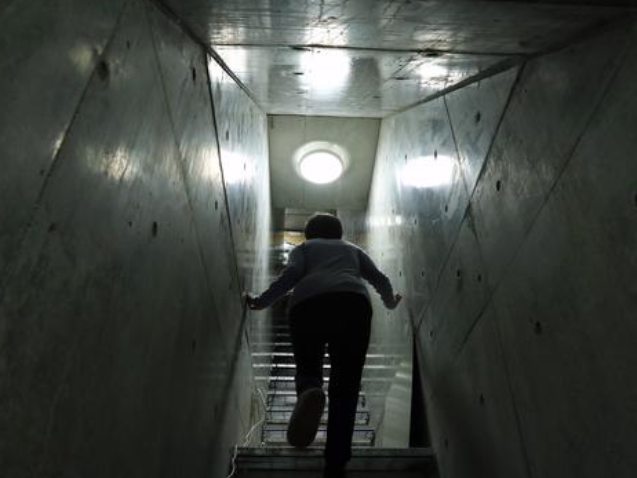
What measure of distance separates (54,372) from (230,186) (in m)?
1.95

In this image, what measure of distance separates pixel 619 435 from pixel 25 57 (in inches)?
56.8

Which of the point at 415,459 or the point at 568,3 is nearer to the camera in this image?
the point at 568,3

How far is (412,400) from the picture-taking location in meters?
3.44

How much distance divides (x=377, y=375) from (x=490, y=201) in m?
3.15

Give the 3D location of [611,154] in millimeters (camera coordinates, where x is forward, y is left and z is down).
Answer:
(1268, -738, -212)

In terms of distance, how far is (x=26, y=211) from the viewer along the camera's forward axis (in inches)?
31.2

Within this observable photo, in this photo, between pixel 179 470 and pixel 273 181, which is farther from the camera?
pixel 273 181

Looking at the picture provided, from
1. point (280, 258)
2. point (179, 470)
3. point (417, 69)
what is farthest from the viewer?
point (280, 258)

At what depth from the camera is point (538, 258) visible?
166 cm

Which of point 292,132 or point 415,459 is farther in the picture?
point 292,132

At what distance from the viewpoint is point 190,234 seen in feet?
6.07

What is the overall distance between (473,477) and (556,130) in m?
1.56

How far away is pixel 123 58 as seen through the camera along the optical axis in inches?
45.0

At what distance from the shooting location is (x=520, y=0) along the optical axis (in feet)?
4.28

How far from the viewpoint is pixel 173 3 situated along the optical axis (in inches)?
55.4

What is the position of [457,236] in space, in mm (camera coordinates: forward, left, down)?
(2570, -695, -15)

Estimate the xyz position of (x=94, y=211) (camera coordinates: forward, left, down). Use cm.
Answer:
(103, 43, -5)

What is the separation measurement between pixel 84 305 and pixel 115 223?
0.68ft

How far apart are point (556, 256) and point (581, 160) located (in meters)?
0.31

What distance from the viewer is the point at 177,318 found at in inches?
66.1

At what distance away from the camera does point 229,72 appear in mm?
2411

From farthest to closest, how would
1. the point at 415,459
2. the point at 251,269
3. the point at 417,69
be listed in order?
the point at 251,269 > the point at 415,459 > the point at 417,69
